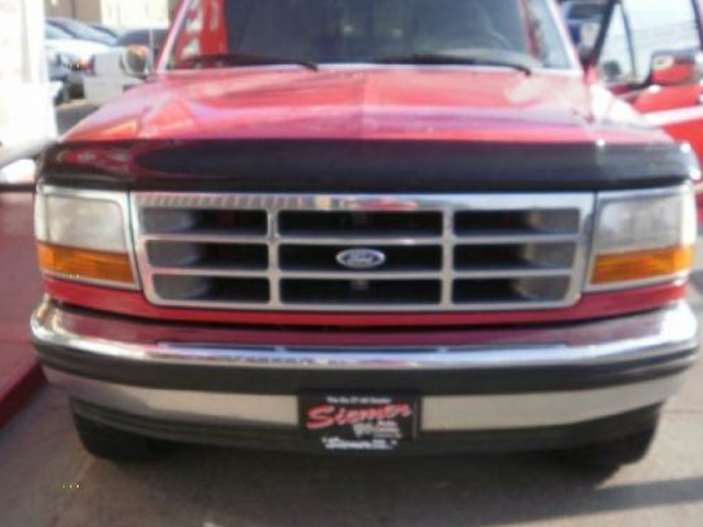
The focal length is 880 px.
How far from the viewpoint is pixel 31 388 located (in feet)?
13.4

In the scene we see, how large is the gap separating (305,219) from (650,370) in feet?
3.63

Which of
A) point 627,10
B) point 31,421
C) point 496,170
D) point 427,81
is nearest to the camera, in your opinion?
point 496,170

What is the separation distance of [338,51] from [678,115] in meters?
2.46

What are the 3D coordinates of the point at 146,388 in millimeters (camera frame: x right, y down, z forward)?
(-598, 365, 2597)

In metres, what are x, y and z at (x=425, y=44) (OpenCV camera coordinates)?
(0.33, -0.98, 3.86)

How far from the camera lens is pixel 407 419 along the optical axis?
2559 mm

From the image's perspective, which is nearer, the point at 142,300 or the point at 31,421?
the point at 142,300

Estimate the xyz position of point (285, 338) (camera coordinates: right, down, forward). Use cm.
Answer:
(-19, 22, 259)

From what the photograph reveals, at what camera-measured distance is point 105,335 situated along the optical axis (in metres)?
2.65

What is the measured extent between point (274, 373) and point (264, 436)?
0.24m

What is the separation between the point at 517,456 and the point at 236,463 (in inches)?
43.3

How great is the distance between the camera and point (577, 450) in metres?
3.27

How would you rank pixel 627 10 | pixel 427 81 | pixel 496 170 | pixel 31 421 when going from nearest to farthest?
pixel 496 170 < pixel 427 81 < pixel 31 421 < pixel 627 10

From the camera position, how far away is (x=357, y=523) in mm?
3116

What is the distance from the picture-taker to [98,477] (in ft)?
11.2

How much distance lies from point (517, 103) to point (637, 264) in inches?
27.7

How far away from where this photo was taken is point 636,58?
585cm

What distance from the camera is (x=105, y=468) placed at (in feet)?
11.3

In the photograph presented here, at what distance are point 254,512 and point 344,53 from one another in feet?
6.33

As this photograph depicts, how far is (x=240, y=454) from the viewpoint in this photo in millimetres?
3541

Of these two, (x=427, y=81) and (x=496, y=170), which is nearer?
(x=496, y=170)
